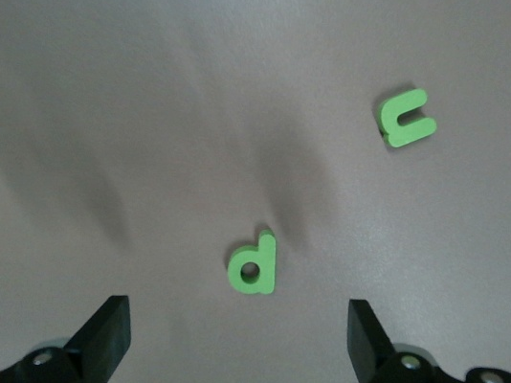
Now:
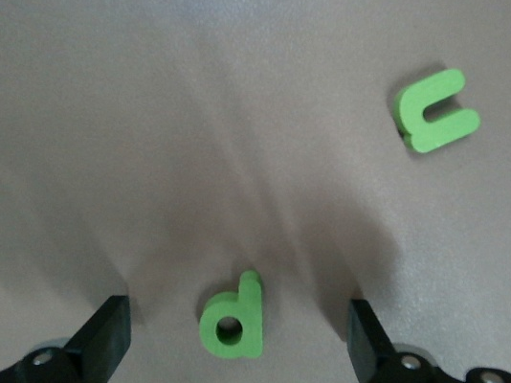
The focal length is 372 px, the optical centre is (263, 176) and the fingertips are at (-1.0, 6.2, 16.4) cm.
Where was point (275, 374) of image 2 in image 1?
[282, 308]
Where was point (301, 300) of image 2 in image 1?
[305, 252]
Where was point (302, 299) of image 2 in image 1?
[306, 251]
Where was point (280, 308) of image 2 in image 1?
[289, 258]
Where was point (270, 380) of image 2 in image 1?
[278, 312]
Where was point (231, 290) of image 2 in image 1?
[252, 244]
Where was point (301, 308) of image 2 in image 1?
[305, 259]
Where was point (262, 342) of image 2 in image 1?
[274, 282]
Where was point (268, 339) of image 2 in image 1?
[278, 280]
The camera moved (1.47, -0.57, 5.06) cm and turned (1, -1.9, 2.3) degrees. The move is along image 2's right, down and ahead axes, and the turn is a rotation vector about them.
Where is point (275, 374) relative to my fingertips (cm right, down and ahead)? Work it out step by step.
Same point in image 1: (282, 308)
Lens distortion: small
With the camera's turn undone = (282, 308) rotated by (-1, 1.9, -2.3) degrees = (300, 315)
Shift in y = 315 − 374 = -59 px
Pixels from centre = 315 − 176 = 139 px
Depth = (focal length × move down − pixels from centre × move ahead) / shift = (372 × (-0.57) − 139 × 5.06) / (-59) = (-212.04 − 703.34) / (-59) = -915.38 / (-59) = 15.5 cm
Right of the camera = (x − centre x) × depth / focal length = (275 − 263) × 15.5 / 372 = 0.5 cm
Down from the camera = (y − centre y) × depth / focal length = (374 − 176) × 15.5 / 372 = 8.2 cm
From the fingertips = (right, down, depth) − fingertips = (0.5, 8.2, 15.5) − (-1.0, 6.2, 16.4) = (1.5, 2.0, -0.9) cm
Between the fingers? no
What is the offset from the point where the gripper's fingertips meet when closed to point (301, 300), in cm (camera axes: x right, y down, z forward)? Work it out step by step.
Same point in image 1: (305, 252)
Lens distortion: small
With the camera's turn undone = (305, 252) rotated by (-1, 1.9, -2.3) degrees = (321, 257)
Shift in y = 257 − 300 = -43 px
Pixels from centre = 257 − 176 = 81 px
Depth = (focal length × move down − pixels from centre × move ahead) / shift = (372 × (-0.57) − 81 × 5.06) / (-43) = (-212.04 − 409.86) / (-43) = -621.9 / (-43) = 14.5 cm
Right of the camera = (x − centre x) × depth / focal length = (301 − 263) × 14.5 / 372 = 1.5 cm
Down from the camera = (y − centre y) × depth / focal length = (300 − 176) × 14.5 / 372 = 4.8 cm
From the fingertips = (right, down, depth) − fingertips = (1.5, 4.8, 14.5) − (-1.0, 6.2, 16.4) = (2.5, -1.4, -1.9) cm
Between the fingers? maybe
